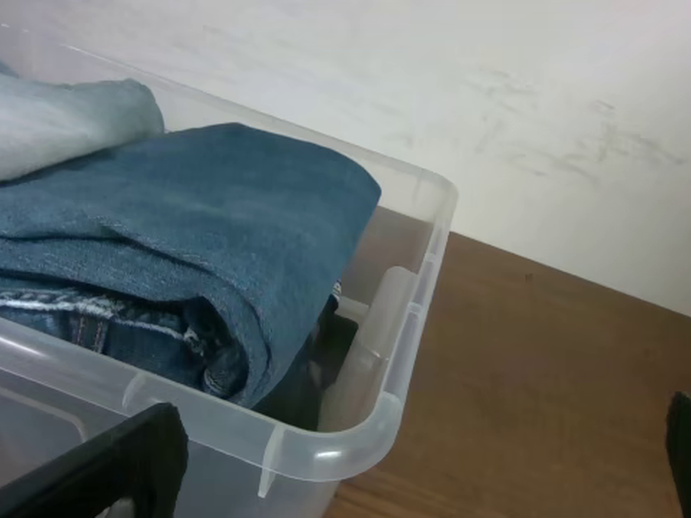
Lateral offset, tool tip to the light denim at pixel (28, 124)?
[A] left: 21 centimeters [B] right: 21 centimeters

[A] left: 21 centimeters

Measure the sideways offset of the blue garment at pixel (216, 213) from the jaws.
[A] right: 9 centimeters [B] left: 9 centimeters

[B] left: 9 centimeters

Which way, up or down in the wrist camera picture, should the jaws move so they point straight at the light denim at pixel (28, 124)?
[A] down [B] up

[B] up

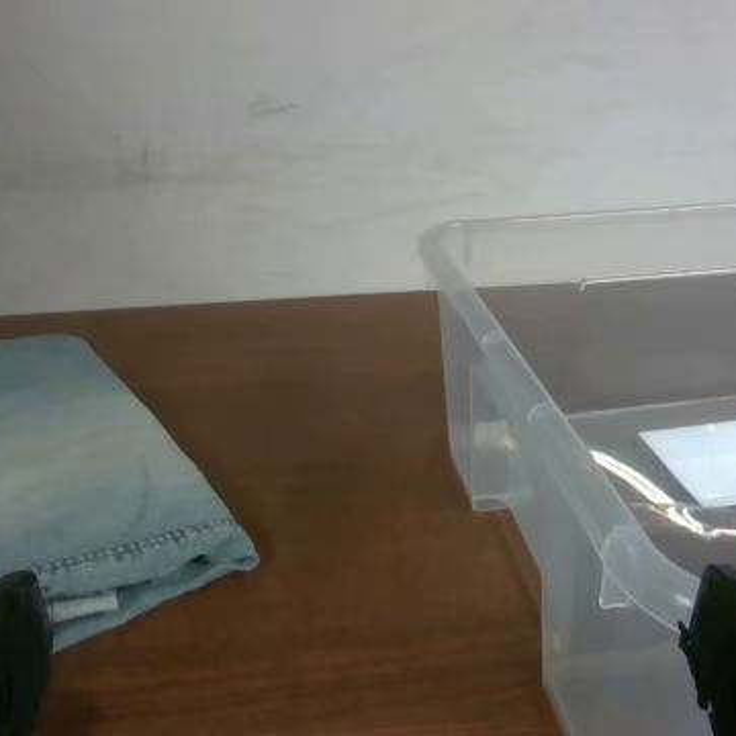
Lateral offset, tool tip to the container at pixel (734, 369)?
[A] right: 24 centimeters [B] left: 24 centimeters

[A] right: 24 centimeters

Measure the sideways offset of the light denim at pixel (9, 463) from the jaws.
[A] right: 19 centimeters [B] left: 19 centimeters

[B] left: 19 centimeters

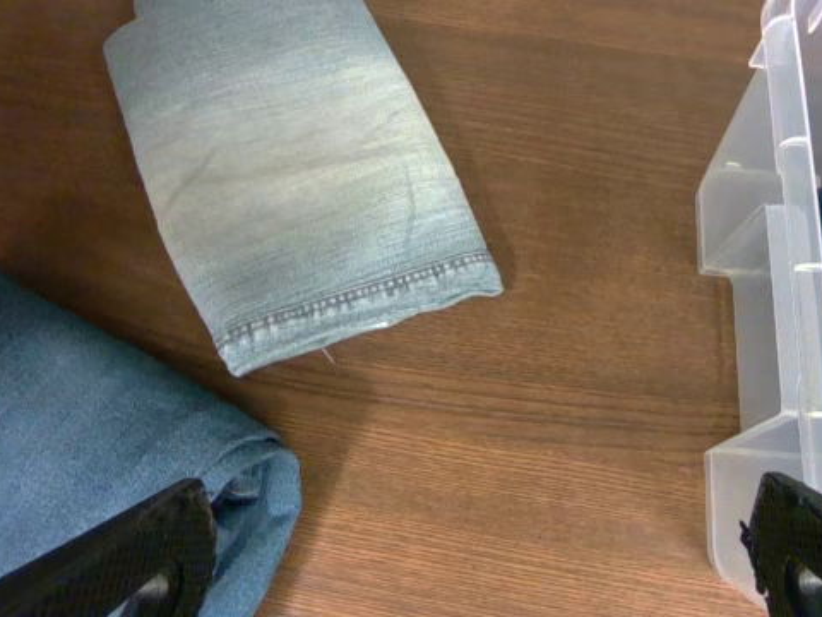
Lateral offset, tool tip to the light denim at pixel (324, 242)?
[A] right: 9 centimeters [B] left: 9 centimeters

[B] left: 9 centimeters

Measure the sideways offset of the blue garment at pixel (77, 427) from the jaws.
[A] right: 18 centimeters [B] left: 18 centimeters

[B] left: 18 centimeters

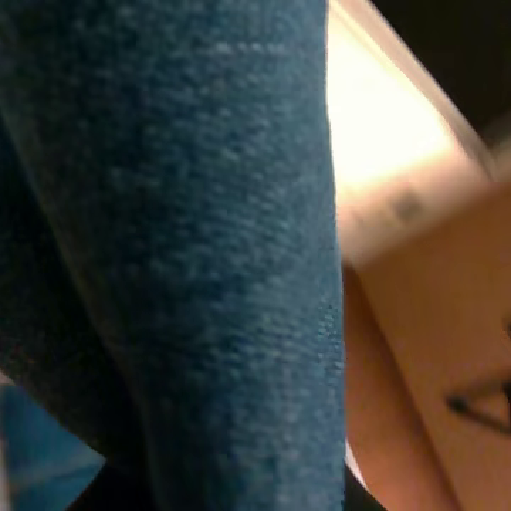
Lateral offset, tool tip to the jeans at pixel (64, 151)?

Left: 2 centimeters

